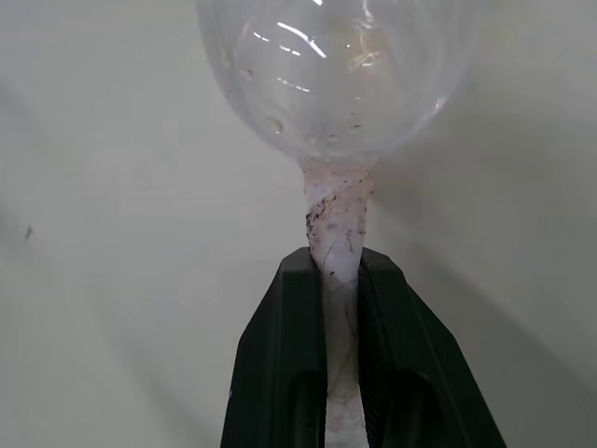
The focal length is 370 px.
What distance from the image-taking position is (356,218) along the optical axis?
0.078m

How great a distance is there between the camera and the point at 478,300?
9.9 cm

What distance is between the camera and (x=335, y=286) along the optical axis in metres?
0.076

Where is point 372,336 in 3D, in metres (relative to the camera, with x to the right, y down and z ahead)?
(0.015, 0.020, 0.067)

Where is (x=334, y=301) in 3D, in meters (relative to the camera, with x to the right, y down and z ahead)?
(0.009, 0.016, 0.076)

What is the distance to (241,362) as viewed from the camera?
0.063m

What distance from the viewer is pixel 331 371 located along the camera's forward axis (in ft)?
0.252

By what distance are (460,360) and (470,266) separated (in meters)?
0.044

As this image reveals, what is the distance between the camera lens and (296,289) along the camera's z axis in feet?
0.230

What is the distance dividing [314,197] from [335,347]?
0.032 meters

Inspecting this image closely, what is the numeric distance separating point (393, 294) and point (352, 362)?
1.9 centimetres

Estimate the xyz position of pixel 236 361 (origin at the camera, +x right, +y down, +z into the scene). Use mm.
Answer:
(-9, 24, 64)

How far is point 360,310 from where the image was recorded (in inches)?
2.95

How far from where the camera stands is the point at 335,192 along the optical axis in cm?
7.7

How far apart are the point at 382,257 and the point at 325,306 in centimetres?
1.7

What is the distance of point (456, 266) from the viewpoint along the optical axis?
10.0 cm
